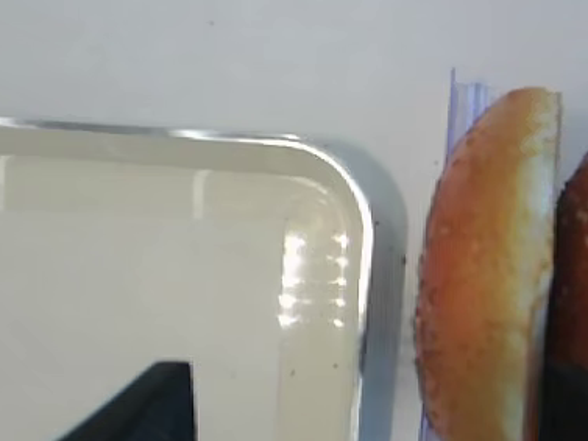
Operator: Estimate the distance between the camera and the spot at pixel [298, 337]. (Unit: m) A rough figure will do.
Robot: roughly 0.25 m
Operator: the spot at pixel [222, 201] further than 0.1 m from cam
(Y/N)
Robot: Y
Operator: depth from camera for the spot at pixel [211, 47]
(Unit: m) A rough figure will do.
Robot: roughly 0.27 m
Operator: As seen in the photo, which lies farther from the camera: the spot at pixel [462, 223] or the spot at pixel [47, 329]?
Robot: the spot at pixel [47, 329]
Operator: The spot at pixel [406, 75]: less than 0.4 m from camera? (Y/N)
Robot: Y
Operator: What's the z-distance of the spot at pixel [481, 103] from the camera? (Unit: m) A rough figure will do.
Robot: roughly 0.24 m
